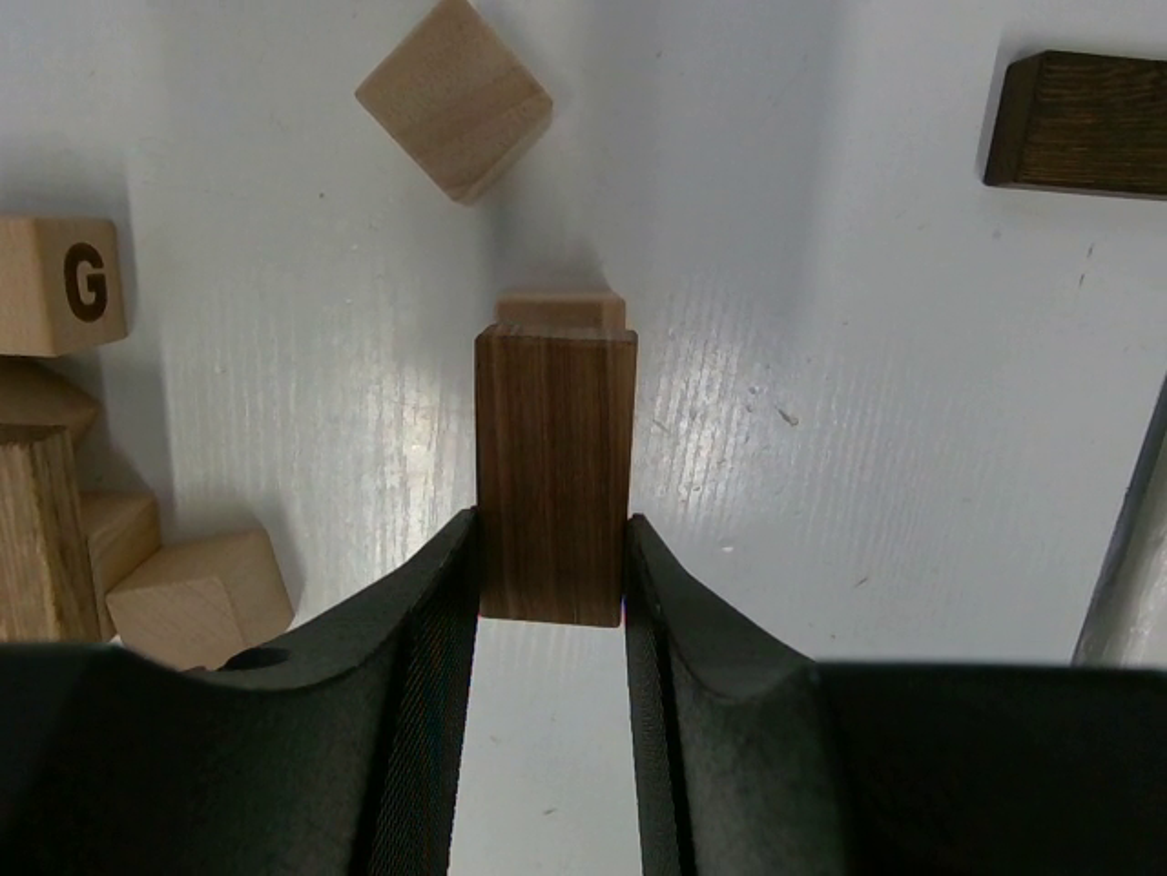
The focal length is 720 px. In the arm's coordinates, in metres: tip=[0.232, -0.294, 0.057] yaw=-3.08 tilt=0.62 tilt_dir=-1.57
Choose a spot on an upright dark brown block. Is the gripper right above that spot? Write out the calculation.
Upright dark brown block: pixel (557, 471)
Spot straight below the gripper: (552, 527)
Gap right in the picture ≈ 0.001 m
Gap up in the picture ≈ 0.015 m
Picture right, in the arm's axes = (cos(yaw), sin(yaw)) = (cos(-3.08), sin(-3.08)) = (-0.998, -0.062)
Picture up, in the arm's axes = (-sin(yaw), cos(yaw)) = (0.062, -0.998)
Move = gap right × picture right + gap up × picture up = 0.001 × (-0.998, -0.062) + 0.015 × (0.062, -0.998) = (0.000, -0.015) m
New position = tip + move = (0.232, -0.294) + (0.000, -0.015) = (0.232, -0.309) m
Length of the move = √(0.000² + (-0.015)²) = 0.015 m
Lined up (within 0.02 m)? 0.015 < 0.02, so yes
